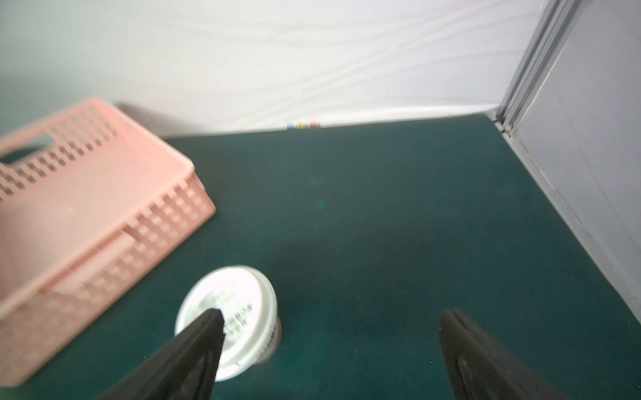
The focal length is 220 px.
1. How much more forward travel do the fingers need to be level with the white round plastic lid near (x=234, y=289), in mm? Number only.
70
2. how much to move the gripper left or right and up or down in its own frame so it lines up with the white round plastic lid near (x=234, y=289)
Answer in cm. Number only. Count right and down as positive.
-7.6, 5.9
